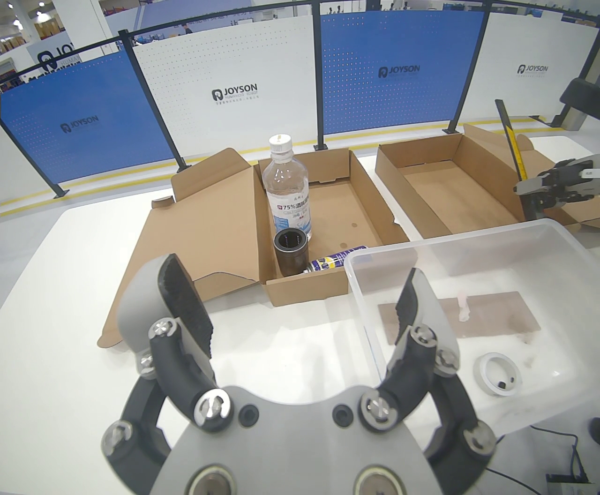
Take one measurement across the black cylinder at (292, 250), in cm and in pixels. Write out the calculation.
True size ≈ 4.7 cm
Edge pixels: (275, 254), (308, 248)
Apparent size = √((308 − 275)² + (254 − 248)²) = 34 px
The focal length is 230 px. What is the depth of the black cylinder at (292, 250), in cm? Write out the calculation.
Depth = focal length × true size ÷ apparent size = 230 × 4.7 ÷ 34 = 31.8 cm
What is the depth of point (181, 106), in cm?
196.0
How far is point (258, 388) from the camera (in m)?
0.28
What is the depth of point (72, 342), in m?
0.33
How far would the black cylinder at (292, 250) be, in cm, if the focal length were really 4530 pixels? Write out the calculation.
Depth = focal length × true size ÷ apparent size = 4530 × 4.7 ÷ 34 = 626.2 cm
